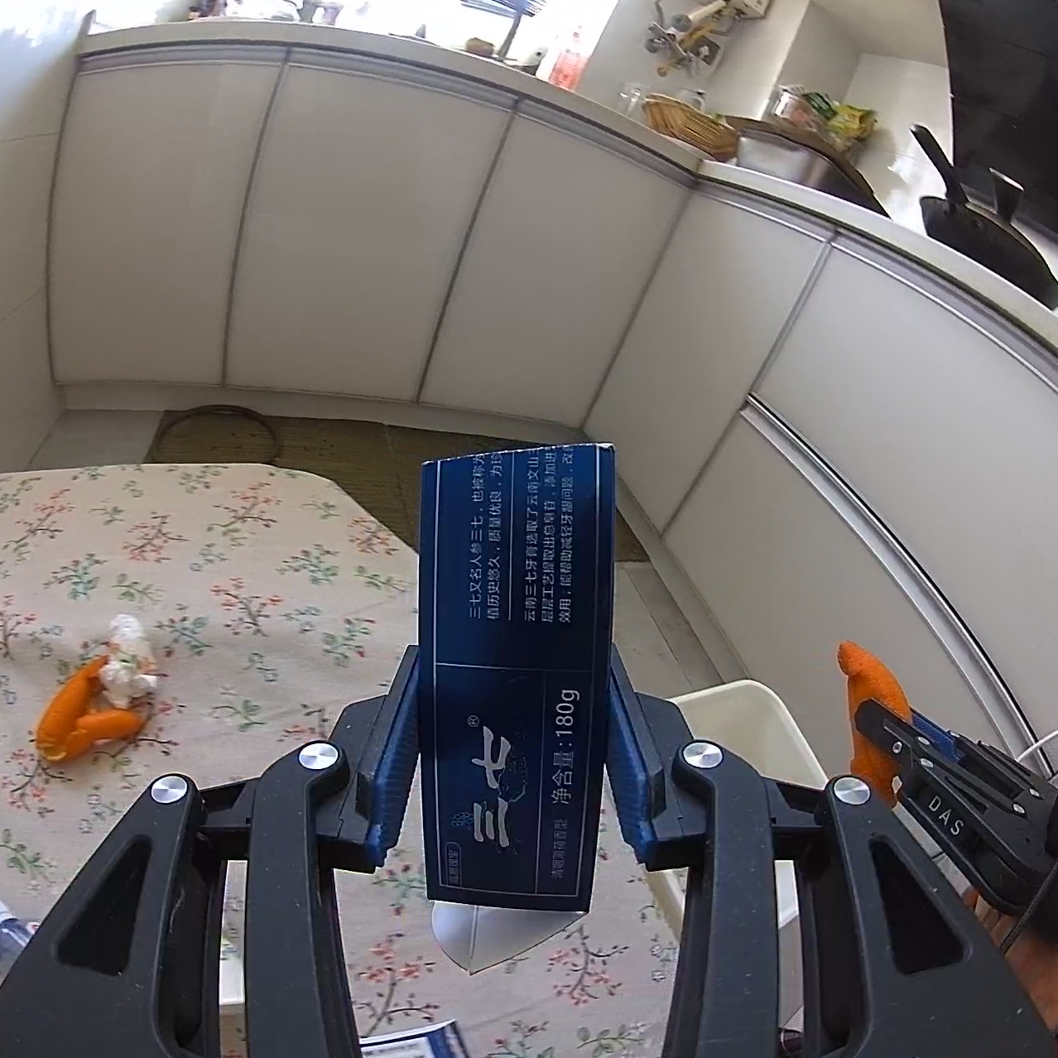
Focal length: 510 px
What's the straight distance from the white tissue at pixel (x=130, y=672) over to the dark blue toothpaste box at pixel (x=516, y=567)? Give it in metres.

0.289 metres

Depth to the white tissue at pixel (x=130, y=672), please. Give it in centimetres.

24.4 centimetres

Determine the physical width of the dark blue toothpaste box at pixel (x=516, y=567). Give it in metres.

0.039 metres

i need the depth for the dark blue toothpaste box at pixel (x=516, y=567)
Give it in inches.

4.0 inches

